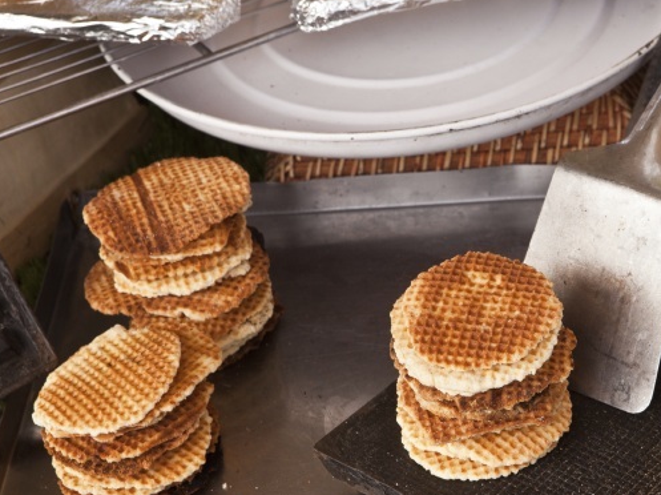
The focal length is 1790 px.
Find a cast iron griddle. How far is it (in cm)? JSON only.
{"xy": [568, 493], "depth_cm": 91.6}
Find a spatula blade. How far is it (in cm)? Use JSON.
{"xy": [612, 276], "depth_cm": 94.3}
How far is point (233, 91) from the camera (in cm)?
116.6
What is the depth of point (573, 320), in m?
0.959
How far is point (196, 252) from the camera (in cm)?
98.2
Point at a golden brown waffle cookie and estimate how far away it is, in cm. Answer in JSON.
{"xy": [178, 304], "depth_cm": 99.9}
